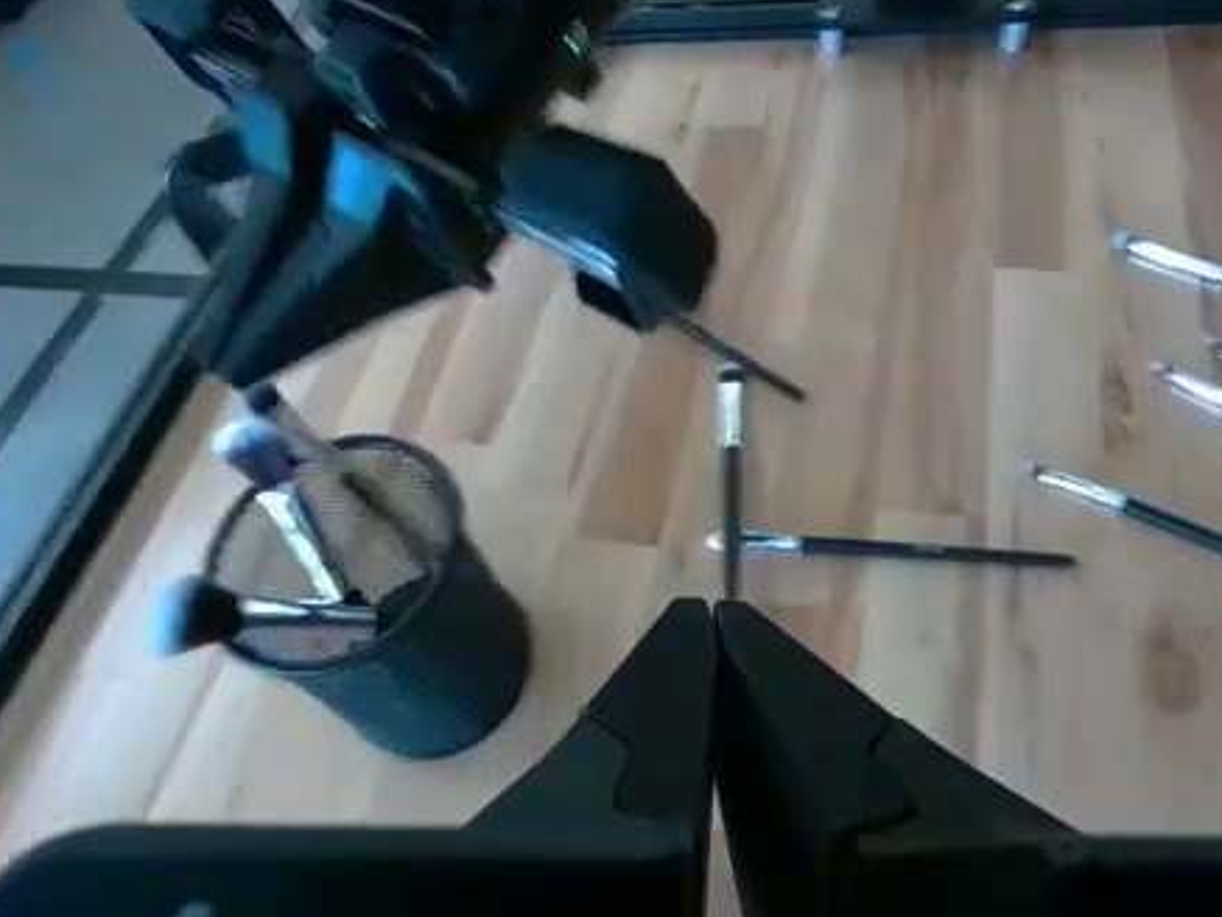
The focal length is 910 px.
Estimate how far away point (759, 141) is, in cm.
52.2
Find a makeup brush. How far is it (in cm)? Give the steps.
Pixel: (247, 443)
Edge pixels: (235, 422), (351, 586)
Apparent span = sqrt((351 - 235)^2 + (586 - 422)^2) = 201 px
Actual span: about 6.8 cm
Depth = focal length * actual span / apparent span = 910 * 6.8 / 201 = 30.8 cm
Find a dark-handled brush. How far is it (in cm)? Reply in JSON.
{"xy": [1055, 479], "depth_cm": 36.8}
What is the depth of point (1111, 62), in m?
0.51
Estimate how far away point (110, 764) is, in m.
0.37
